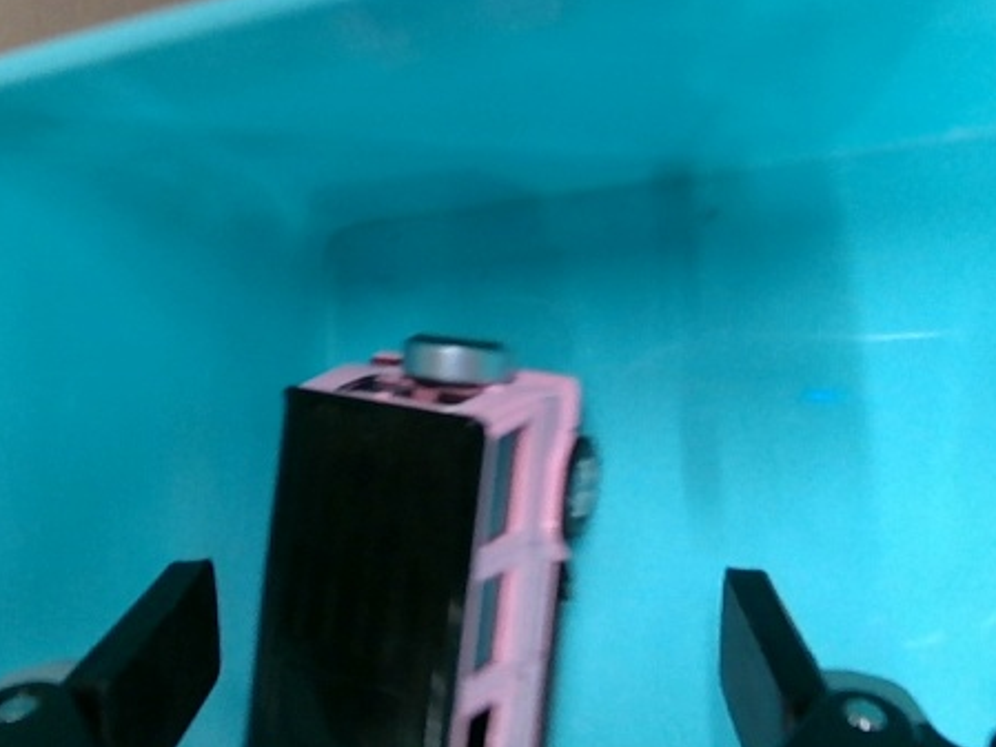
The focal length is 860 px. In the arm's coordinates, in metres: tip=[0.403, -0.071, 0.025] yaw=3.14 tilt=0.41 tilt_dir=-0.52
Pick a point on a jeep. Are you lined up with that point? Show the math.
Jeep: pixel (418, 604)
Going straight down, the gripper lands at: (477, 586)
Gap right in the picture: about -0.004 m
Gap up in the picture: about 0.001 m
Picture right, in the arm's axes = (cos(yaw), sin(yaw)) = (cos(3.14), sin(3.14)) = (-1.000, 0.002)
Picture up, in the arm's axes = (-sin(yaw), cos(yaw)) = (-0.002, -1.000)
Move = gap right * picture right + gap up * picture up = -0.004 * (-1.000, 0.002) + 0.001 * (-0.002, -1.000) = (0.004, -0.001) m
Target = tip + move = (0.403, -0.071) + (0.004, -0.001) = (0.407, -0.072) m
Distance to move = sqrt(0.004^2 + (-0.001)^2) = 0.004 m
Lined up (within 0.02 m)? 0.004 < 0.02, so yes
